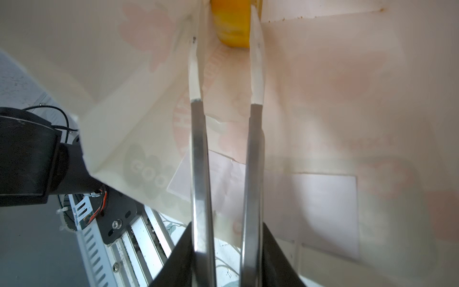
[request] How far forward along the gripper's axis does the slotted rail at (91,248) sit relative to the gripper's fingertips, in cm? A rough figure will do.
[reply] The forward distance from the fingertips along the gripper's pointing direction to the slotted rail at (91,248) is 8 cm.
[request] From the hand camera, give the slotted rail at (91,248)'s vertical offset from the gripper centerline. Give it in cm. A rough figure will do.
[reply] In the eye-in-hand camera, the up/down gap between the gripper's aim and the slotted rail at (91,248) is 15 cm down.
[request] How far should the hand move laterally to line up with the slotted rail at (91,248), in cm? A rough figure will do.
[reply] Measured left/right from the fingertips, the slotted rail at (91,248) sits 20 cm left.
